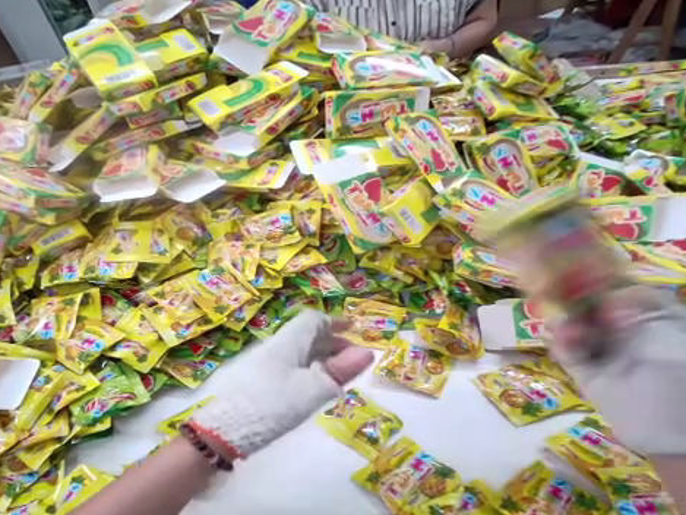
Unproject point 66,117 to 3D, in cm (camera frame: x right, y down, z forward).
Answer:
(-31.4, -20.9, 48.9)

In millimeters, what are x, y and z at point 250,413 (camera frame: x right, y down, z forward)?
(-58, 127, 268)

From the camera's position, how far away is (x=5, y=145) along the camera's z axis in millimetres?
459

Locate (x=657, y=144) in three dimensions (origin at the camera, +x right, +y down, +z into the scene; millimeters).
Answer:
(402, -193, 675)

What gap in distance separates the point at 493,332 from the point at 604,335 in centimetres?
14.6

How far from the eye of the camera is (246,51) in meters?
0.483

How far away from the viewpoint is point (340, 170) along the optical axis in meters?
0.461

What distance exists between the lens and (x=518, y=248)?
0.901 ft

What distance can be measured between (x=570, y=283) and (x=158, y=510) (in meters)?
0.296

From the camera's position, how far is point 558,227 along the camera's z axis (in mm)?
275

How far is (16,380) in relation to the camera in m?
0.345

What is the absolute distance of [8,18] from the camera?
6.015 ft

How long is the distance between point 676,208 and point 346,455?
0.435 meters

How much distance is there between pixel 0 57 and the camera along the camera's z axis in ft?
7.471

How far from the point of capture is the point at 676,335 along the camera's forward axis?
27.6 cm
